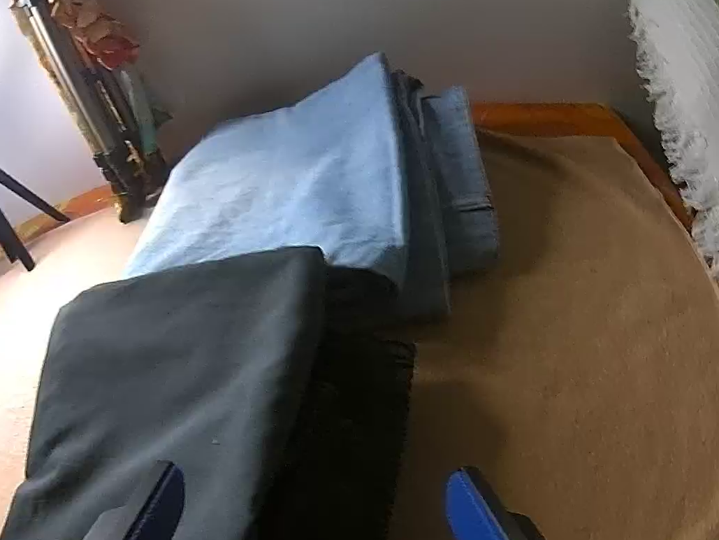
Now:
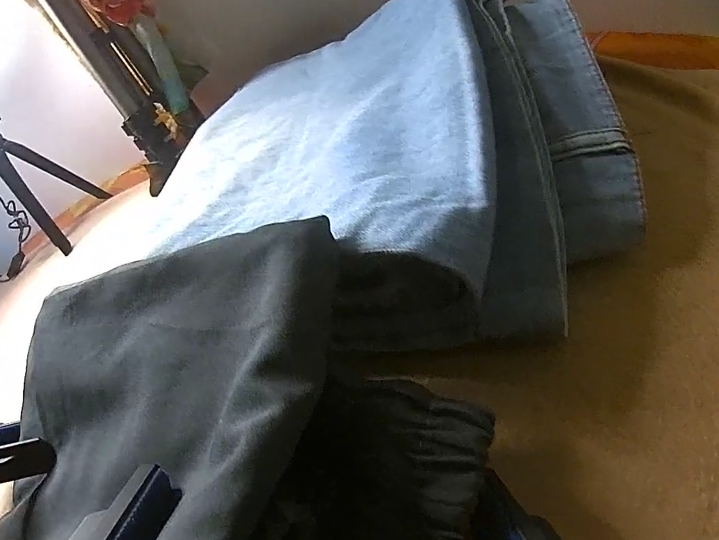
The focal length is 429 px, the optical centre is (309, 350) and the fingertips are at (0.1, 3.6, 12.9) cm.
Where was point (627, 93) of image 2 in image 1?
[501, 159]
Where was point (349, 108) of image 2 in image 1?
[306, 170]
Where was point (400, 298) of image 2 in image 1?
[356, 295]
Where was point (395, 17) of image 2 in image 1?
[339, 98]
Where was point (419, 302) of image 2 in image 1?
[368, 297]
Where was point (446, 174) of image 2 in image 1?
[381, 225]
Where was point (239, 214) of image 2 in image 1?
[227, 242]
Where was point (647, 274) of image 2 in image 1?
[498, 279]
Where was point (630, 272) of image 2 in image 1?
[487, 280]
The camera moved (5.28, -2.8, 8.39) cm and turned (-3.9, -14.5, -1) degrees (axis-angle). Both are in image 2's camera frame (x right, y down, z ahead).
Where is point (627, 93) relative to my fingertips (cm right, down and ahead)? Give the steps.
In image 1: (501, 159)
Lens distortion: too large to triangulate
Depth ≈ 15.7 cm
Right of the camera ≈ 17.8 cm
Down from the camera ≈ -14.4 cm
From the fingertips = (right, down, depth) − fingertips = (17.8, -14.4, 15.7) − (0.1, 3.6, 12.9) = (17.7, -18.0, 2.8) cm
Between the fingers? no
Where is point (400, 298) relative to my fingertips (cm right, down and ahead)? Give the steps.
In image 1: (356, 295)
Lens distortion: small
Corrected for the turn = (356, 295) rotated by (3.9, 14.5, 1) degrees = (474, 262)
Disparity in x = 474 − 400 = 74 px
Pixels from centre = 474 − 309 = 165 px
Depth = (focal length × move right − pixels from centre × move ahead) ÷ disparity = (429 × 5.28 − 165 × 8.39) ÷ 74 = (2265.12 − 1384.35) ÷ 74 = 880.77 ÷ 74 = 11.9 cm
Right of the camera = (x − centre x) × depth ÷ focal length = (400 − 309) × 11.9 ÷ 429 = 2.5 cm
Down from the camera = (y − centre y) × depth ÷ focal length = (298 − 350) × 11.9 ÷ 429 = -1.4 cm
From the fingertips = (right, down, depth) − fingertips = (2.5, -1.4, 11.9) − (0.1, 3.6, 12.9) = (2.4, -5.0, -1.0) cm
Between the fingers? no
